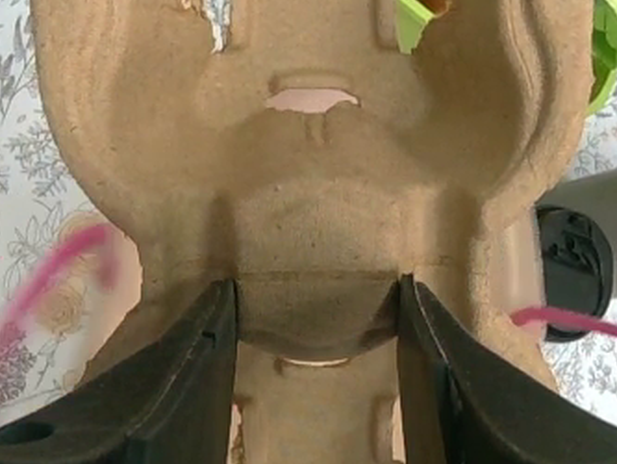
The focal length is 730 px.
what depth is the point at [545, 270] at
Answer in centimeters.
45.3cm
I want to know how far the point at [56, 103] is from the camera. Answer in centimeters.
13.5cm
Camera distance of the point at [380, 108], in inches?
6.8in
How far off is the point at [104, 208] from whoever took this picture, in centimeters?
14.3cm
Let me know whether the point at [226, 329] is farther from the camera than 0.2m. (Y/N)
N
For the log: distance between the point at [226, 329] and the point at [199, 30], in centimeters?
7.6cm
